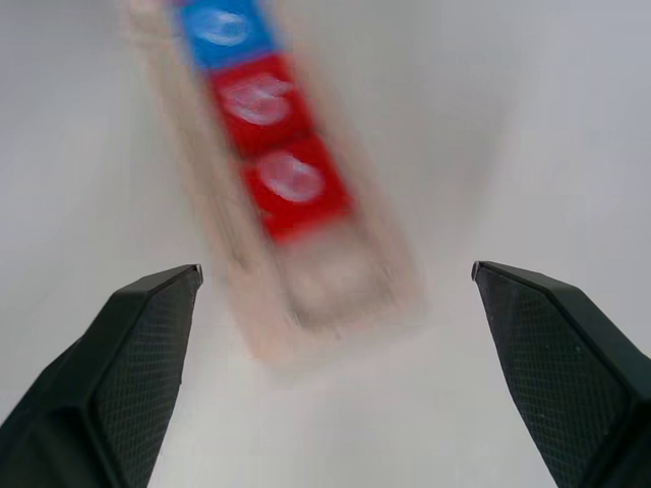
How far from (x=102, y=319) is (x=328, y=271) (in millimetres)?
81

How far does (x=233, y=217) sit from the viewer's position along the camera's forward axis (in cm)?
13.7

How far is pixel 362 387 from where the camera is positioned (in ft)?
0.437

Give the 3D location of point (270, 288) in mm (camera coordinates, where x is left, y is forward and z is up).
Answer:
(17, 134, -15)

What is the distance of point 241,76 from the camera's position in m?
0.139

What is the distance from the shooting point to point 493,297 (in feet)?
0.313

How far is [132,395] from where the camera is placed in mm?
65

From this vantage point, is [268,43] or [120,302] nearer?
[120,302]

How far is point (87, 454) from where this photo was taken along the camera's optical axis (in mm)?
58

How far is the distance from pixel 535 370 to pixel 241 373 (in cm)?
8.8

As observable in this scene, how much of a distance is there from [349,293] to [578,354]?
3.15 inches

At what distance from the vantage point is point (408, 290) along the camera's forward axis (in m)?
0.138

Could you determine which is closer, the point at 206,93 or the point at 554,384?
the point at 554,384

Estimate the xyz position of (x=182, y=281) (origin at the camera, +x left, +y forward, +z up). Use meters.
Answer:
(0.032, 0.093, -0.009)

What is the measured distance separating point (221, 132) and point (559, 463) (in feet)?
0.414

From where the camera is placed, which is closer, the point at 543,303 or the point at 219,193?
the point at 543,303

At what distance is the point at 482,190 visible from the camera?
15.1 centimetres

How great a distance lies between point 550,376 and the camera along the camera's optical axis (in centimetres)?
7.0

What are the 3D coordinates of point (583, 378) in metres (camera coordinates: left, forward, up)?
(-0.042, 0.063, -0.021)

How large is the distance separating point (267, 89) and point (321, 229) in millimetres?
51

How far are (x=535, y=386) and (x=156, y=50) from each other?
15.6 cm
